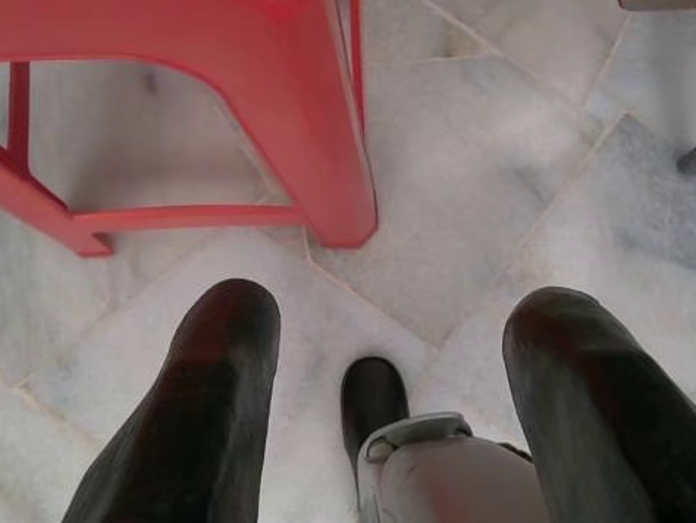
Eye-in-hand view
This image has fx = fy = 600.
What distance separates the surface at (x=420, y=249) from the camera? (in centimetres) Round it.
65 cm
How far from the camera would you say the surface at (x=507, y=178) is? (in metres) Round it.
0.66 m
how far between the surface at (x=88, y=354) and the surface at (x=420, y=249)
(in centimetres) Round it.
37 cm
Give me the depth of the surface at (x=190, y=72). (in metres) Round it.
0.25 m
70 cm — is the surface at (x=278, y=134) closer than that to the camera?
Yep
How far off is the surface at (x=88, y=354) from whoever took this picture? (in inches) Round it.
25 in
